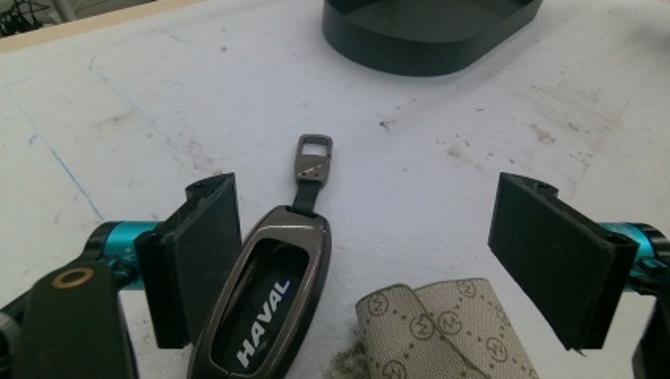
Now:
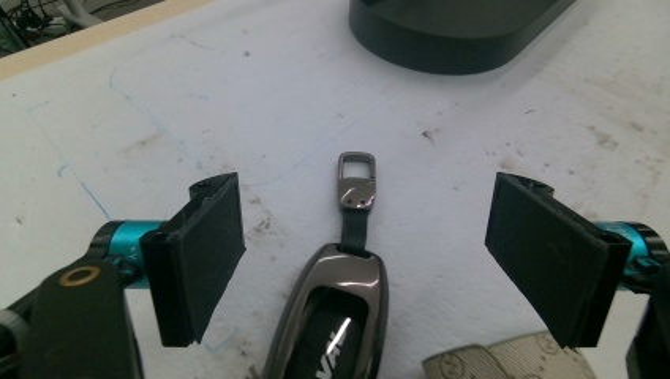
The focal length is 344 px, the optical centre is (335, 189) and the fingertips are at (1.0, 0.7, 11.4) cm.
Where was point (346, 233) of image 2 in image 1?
[298, 198]
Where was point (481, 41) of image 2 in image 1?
[442, 48]
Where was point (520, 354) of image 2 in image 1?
[441, 296]
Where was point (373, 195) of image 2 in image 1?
[327, 170]
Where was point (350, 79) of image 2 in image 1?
[317, 75]
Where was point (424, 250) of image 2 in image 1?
[370, 219]
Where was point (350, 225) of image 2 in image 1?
[302, 192]
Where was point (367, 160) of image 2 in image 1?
[325, 142]
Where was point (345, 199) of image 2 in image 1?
[300, 172]
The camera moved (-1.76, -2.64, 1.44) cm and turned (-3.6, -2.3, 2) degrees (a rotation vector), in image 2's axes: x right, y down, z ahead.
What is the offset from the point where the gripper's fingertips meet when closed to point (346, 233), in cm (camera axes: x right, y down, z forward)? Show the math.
In image 1: (298, 198)
Lens distortion: small
Corrected for the turn = (298, 198) rotated by (3.6, 2.3, -2) degrees = (312, 177)
Parallax in y = 177 − 233 = -56 px
Pixels from centre = 177 − 189 = -12 px
Depth = (focal length × move down − pixels from centre × move ahead) / parallax = (344 × (-2.64) − (-12) × 1.44) / (-56) = (-908.16 − (-17.28)) / (-56) = -890.88 / (-56) = 15.9 cm
Right of the camera = (x − centre x) × depth / focal length = (346 − 335) × 15.9 / 344 = 0.5 cm
Down from the camera = (y − centre y) × depth / focal length = (233 − 189) × 15.9 / 344 = 2.0 cm
From the fingertips = (right, down, depth) − fingertips = (0.5, 2.0, 15.9) − (1.0, 0.7, 11.4) = (-0.5, 1.3, 4.5) cm
Between the fingers? no
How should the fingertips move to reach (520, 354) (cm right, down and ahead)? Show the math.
In image 1: (441, 296)
Lens distortion: small
Corrected for the turn = (441, 296) rotated by (3.6, 2.3, -2) degrees = (458, 270)
Parallax in y = 270 − 354 = -84 px
Pixels from centre = 270 − 189 = 81 px
Depth = (focal length × move down − pixels from centre × move ahead) / parallax = (344 × (-2.64) − 81 × 1.44) / (-84) = (-908.16 − 116.64) / (-84) = -1024.8 / (-84) = 12.2 cm
Right of the camera = (x − centre x) × depth / focal length = (520 − 335) × 12.2 / 344 = 6.6 cm
Down from the camera = (y − centre y) × depth / focal length = (354 − 189) × 12.2 / 344 = 5.9 cm
From the fingertips = (right, down, depth) − fingertips = (6.6, 5.9, 12.2) − (1.0, 0.7, 11.4) = (5.6, 5.2, 0.8) cm
Between the fingers? no
